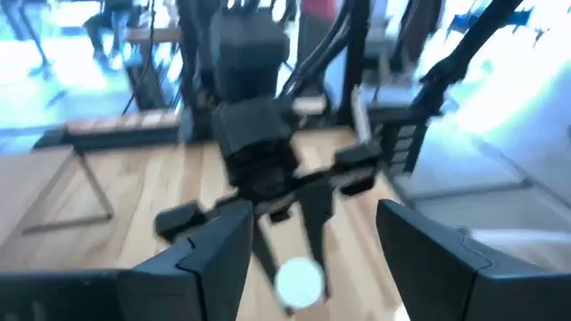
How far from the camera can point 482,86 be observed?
3.40 metres

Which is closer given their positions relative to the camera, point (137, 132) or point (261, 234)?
point (261, 234)

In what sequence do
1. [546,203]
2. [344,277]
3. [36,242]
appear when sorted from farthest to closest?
[546,203] > [36,242] > [344,277]

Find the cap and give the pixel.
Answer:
(299, 281)

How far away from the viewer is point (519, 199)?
5.974ft

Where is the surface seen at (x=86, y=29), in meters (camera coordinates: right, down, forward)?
(-2.373, -1.573, 3.364)

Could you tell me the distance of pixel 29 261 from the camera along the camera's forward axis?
42.8 centimetres

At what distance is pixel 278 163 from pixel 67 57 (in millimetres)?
4504

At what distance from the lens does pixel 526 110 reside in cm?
286.7

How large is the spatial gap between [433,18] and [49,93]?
364.1 centimetres

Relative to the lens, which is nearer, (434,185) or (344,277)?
(344,277)

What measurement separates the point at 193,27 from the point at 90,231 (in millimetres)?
388

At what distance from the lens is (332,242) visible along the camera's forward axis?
459 millimetres

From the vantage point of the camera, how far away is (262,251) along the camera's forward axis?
0.20m

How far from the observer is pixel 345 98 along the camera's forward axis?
2.375 feet

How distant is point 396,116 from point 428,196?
50.03 inches

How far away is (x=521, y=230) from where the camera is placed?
1615 millimetres

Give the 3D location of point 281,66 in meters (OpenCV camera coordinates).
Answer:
(-0.006, -0.078, 0.233)
